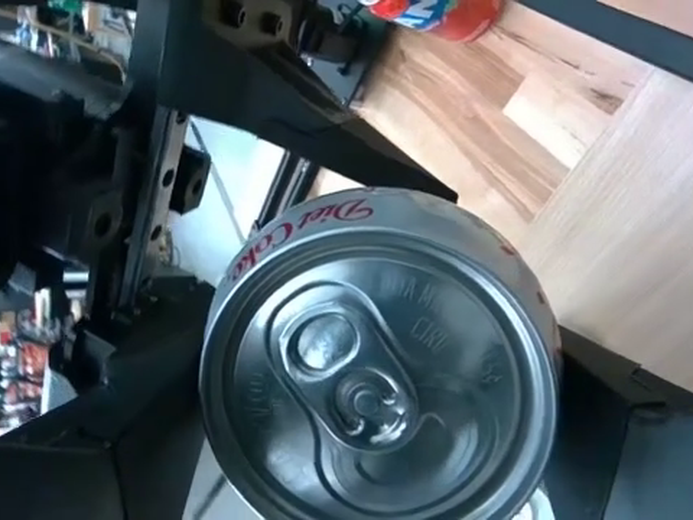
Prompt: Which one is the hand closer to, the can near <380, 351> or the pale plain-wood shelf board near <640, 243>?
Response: can

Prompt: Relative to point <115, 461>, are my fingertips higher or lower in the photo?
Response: higher

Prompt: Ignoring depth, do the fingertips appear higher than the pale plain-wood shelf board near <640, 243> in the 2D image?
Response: no

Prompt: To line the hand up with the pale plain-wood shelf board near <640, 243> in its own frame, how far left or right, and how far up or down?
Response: right: 19.7 cm, down: 2.9 cm

